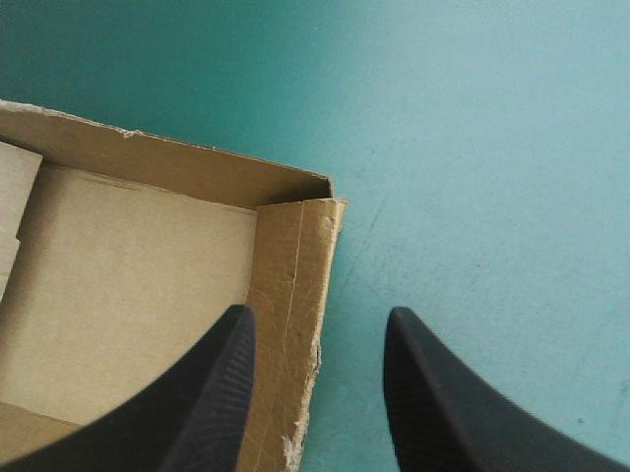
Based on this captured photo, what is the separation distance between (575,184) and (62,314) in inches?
14.57

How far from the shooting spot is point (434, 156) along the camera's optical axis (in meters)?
0.36

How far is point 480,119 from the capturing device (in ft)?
1.20

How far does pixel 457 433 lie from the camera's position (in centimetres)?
7.0

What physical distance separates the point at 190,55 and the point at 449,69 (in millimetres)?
203

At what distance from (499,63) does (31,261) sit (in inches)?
14.57

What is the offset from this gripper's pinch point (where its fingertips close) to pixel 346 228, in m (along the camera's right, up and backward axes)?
(0.023, 0.021, -0.232)

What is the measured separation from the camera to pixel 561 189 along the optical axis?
352 mm

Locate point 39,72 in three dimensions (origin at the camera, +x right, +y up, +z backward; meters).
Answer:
(-0.216, 0.111, -0.387)

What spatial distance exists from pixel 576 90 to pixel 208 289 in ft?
1.01

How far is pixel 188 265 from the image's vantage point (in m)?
0.34

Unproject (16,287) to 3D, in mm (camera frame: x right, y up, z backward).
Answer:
(-204, -51, -336)

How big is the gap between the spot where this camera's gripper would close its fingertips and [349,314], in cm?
22.4

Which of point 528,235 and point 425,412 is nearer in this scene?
point 425,412

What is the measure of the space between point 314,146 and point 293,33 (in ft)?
0.32

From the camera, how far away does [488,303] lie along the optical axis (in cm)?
33.8

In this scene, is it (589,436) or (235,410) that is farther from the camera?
(589,436)

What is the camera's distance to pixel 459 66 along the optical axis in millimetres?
376

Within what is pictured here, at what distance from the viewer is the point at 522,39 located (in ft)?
1.24

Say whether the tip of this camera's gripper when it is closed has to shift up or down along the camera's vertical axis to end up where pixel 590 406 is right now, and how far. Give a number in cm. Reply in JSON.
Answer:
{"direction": "down", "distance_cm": 9.4}

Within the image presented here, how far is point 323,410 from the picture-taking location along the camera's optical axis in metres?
0.33

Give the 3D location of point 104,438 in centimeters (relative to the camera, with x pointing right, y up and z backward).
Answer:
(-2.8, -3.0, -6.5)

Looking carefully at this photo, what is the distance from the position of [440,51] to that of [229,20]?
0.17m

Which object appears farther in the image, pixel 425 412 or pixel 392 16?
pixel 392 16

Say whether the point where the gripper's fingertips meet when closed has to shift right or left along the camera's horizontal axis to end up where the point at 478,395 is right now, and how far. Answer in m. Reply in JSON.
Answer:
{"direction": "right", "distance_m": 0.026}
